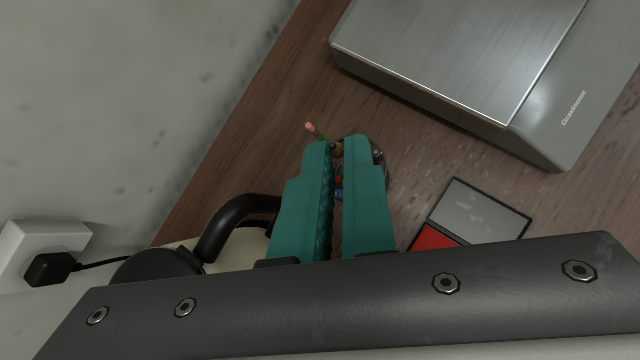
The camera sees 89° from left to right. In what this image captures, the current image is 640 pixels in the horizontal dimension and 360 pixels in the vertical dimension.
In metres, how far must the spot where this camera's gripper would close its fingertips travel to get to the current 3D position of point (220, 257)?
0.222

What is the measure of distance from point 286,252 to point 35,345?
2.058ft

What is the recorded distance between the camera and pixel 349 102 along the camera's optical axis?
0.500 m

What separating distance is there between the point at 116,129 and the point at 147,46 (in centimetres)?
11.2

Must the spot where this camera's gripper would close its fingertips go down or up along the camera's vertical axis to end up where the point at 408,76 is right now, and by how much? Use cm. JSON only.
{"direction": "up", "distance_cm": 10.8}

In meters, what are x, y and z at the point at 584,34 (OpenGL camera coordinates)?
(0.287, 0.158, -0.354)

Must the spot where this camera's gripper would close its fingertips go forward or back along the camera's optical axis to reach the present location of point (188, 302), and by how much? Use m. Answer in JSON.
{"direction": "back", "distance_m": 0.086}

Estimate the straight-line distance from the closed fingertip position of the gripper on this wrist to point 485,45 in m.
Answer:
0.300

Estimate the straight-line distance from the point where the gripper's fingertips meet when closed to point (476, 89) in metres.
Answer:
0.271

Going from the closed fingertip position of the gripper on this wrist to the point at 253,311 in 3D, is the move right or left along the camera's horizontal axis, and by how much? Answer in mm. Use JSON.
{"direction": "left", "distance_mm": 22}

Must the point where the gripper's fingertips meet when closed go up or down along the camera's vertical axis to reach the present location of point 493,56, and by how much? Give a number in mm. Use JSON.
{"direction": "up", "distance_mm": 123}

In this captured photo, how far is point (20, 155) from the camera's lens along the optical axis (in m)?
0.340

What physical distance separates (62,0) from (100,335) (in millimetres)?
363

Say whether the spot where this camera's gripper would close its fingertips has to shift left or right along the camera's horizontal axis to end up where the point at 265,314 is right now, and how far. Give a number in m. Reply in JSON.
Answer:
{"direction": "left", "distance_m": 0.019}

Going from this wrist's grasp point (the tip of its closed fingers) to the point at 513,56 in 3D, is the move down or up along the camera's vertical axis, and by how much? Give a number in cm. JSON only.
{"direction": "up", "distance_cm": 12.1}

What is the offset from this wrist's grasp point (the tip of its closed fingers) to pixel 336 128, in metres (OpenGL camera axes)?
(0.016, 0.068, -0.348)

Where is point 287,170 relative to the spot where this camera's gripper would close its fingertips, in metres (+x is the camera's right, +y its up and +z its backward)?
(-0.060, 0.004, -0.359)

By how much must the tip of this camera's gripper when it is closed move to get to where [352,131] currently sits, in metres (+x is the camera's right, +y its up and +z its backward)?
(0.040, 0.062, -0.340)

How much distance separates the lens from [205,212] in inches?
21.25

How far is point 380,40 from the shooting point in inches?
15.35
